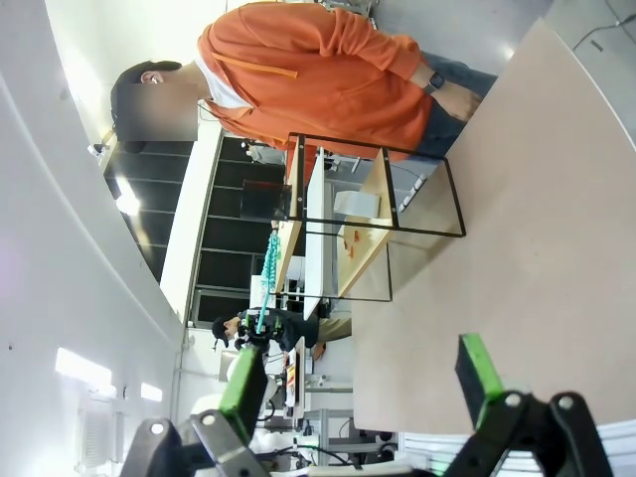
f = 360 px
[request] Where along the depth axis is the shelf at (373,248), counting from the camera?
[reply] 0.74 metres
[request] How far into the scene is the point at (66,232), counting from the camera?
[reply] 1.98 metres
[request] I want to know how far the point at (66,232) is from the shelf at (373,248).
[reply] 2.19 metres
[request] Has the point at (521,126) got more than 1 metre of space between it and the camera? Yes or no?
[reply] no
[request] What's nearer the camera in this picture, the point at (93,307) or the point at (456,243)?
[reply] the point at (456,243)
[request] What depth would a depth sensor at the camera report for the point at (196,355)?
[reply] 5.40 metres
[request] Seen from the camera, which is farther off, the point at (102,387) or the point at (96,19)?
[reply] the point at (96,19)
